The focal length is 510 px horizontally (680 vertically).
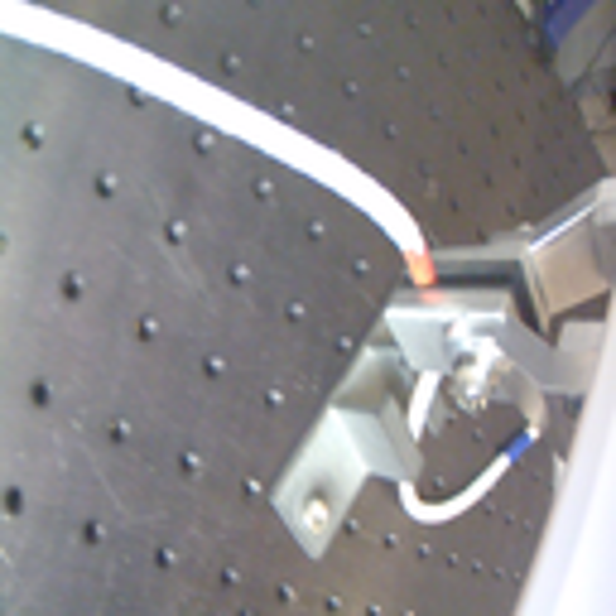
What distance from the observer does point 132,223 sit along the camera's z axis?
14.9cm

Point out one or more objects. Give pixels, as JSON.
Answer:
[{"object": "cable", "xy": [228, 113]}]

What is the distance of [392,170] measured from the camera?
0.216 m

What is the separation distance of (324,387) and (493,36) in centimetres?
19.3

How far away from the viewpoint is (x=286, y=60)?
184mm

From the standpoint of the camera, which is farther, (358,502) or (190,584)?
(358,502)

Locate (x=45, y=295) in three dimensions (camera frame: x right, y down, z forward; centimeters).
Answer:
(-7.4, -0.3, 13.4)

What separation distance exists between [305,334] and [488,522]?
14.7 cm

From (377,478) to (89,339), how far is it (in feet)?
0.408

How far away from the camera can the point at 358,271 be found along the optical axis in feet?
0.682

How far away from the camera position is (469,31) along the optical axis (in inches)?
10.11

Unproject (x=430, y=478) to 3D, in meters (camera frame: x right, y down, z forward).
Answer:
(0.059, 0.058, 0.230)

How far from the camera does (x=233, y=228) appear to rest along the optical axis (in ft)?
0.558

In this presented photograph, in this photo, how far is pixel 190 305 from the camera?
16.1 cm

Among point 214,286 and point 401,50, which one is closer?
point 214,286

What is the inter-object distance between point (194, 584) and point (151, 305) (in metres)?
0.071

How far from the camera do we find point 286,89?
7.25 inches
